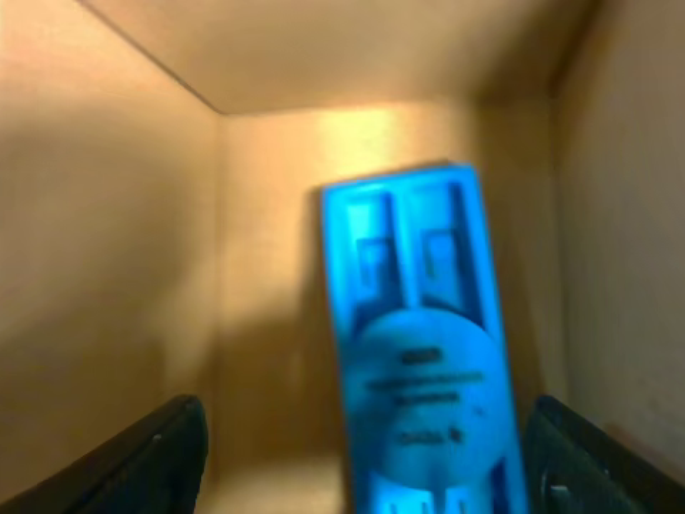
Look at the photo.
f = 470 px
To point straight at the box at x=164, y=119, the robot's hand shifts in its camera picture up.
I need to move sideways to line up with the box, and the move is 2.6 in left.
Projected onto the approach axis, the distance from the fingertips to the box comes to 3.5 in.
